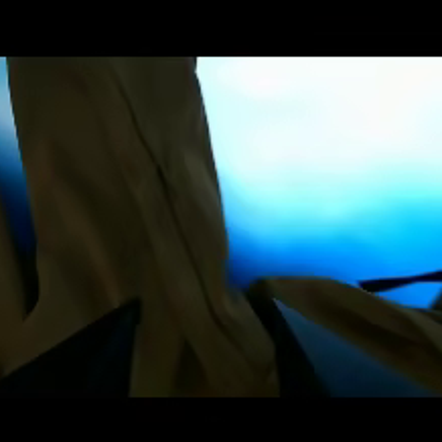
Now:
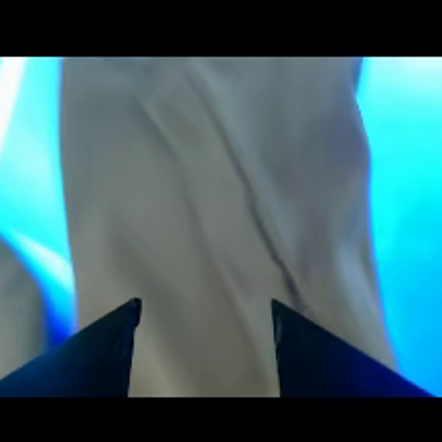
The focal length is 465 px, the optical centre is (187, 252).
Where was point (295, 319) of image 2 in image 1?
on the gripper
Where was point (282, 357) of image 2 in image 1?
on the gripper
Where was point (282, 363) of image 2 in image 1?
on the gripper
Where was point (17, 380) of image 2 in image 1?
on the gripper
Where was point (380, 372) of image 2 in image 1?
on the gripper
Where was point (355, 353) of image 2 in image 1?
on the gripper
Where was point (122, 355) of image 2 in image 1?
on the gripper
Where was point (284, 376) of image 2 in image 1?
on the gripper
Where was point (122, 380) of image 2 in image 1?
on the gripper
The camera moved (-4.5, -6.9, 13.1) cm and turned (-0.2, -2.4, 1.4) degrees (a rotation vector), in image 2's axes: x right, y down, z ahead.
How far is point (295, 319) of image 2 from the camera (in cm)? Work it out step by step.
Same point in image 1: it moves with the camera, so can't triangulate
Depth by eye ≈ 14.5 cm
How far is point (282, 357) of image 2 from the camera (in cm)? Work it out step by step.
Same point in image 1: it moves with the camera, so can't triangulate
Depth by eye ≈ 14.7 cm
